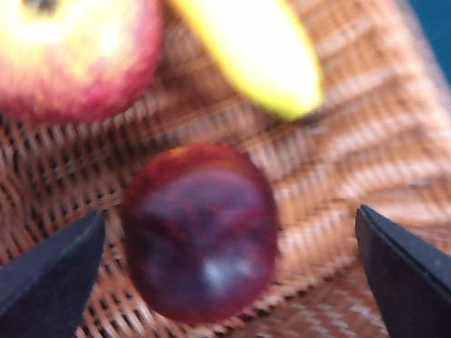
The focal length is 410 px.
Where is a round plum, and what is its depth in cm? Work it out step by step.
Position in the image: (199, 231)
Endpoints: (124, 243), (278, 224)
Apparent size = sqrt((278 - 124)^2 + (243 - 224)^2) = 155 px
True size: about 5.3 cm
Distance = focal length * true size / apparent size = 410 * 5.3 / 155 = 14.0 cm
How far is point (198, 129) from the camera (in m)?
0.192
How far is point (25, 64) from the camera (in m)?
0.121
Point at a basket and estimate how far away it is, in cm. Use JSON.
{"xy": [371, 129], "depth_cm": 17.2}
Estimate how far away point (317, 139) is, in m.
0.197
